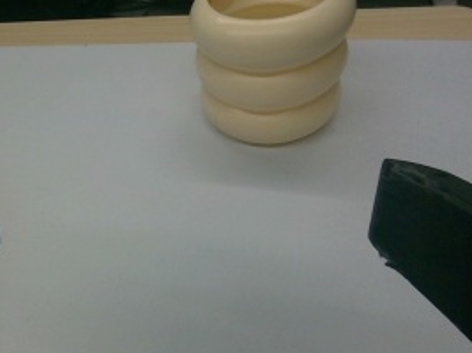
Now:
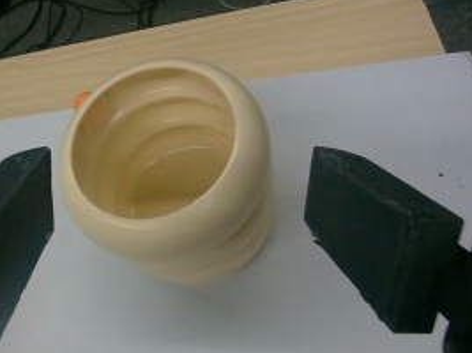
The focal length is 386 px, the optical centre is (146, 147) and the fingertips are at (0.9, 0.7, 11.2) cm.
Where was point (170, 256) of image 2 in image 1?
[265, 57]
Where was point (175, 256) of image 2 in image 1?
[266, 62]
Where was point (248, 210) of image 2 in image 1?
[330, 43]
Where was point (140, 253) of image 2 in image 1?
[239, 47]
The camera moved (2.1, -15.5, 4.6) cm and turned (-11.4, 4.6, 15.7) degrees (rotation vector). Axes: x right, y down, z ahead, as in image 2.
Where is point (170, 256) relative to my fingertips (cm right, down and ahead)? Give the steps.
Match in image 1: (265, 57)
Lens distortion: small
Without the rotation = (265, 57) rotated by (11.4, -4.6, -15.7) degrees = (199, -53)
Shift in y = -53 − 256 = -309 px
Pixels from centre = -53 − 147 = -200 px
Depth = (focal length × move down − pixels from centre × move ahead) / shift = (386 × (-15.5) − (-200) × 4.6) / (-309) = (-5983 − (-920)) / (-309) = -5063 / (-309) = 16.4 cm
Right of the camera = (x − centre x) × depth / focal length = (170 − 146) × 16.4 / 386 = 1.0 cm
Down from the camera = (y − centre y) × depth / focal length = (256 − 147) × 16.4 / 386 = 4.6 cm
Offset = (right, down, depth) − fingertips = (1.0, 4.6, 16.4) − (0.9, 0.7, 11.2) = (0.1, 3.9, 5.2) cm
Between the fingers? no
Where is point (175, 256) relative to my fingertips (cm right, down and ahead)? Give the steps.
Match in image 1: (266, 62)
Lens distortion: small
Without the rotation = (266, 62) rotated by (11.4, -4.6, -15.7) degrees = (201, -48)
Shift in y = -48 − 256 = -304 px
Pixels from centre = -48 − 147 = -195 px
Depth = (focal length × move down − pixels from centre × move ahead) / shift = (386 × (-15.5) − (-195) × 4.6) / (-304) = (-5983 − (-897)) / (-304) = -5086 / (-304) = 16.7 cm
Right of the camera = (x − centre x) × depth / focal length = (175 − 146) × 16.7 / 386 = 1.3 cm
Down from the camera = (y − centre y) × depth / focal length = (256 − 147) × 16.7 / 386 = 4.7 cm
Offset = (right, down, depth) − fingertips = (1.3, 4.7, 16.7) − (0.9, 0.7, 11.2) = (0.4, 4.0, 5.5) cm
Between the fingers? no
